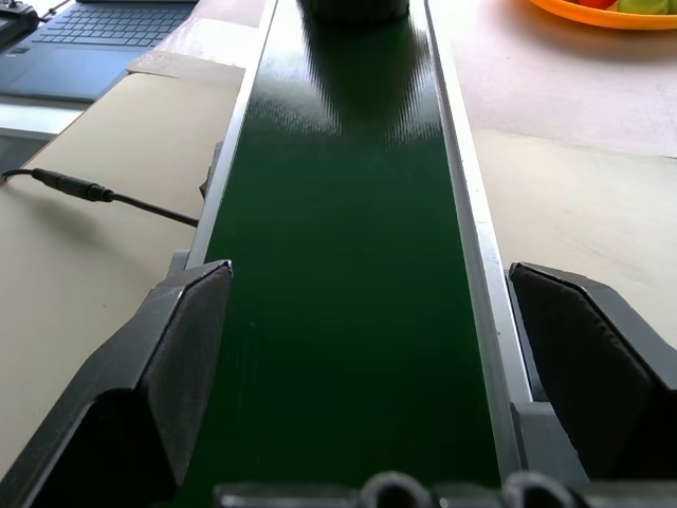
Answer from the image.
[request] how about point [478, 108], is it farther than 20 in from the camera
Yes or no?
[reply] no
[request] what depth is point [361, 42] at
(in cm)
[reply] roughly 19.3 cm
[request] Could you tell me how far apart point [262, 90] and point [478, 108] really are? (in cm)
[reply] roughly 15.8 cm
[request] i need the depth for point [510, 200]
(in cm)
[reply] roughly 21.8 cm
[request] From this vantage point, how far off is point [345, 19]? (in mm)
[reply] roughly 208 mm
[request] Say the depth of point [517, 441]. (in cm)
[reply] roughly 8.8 cm
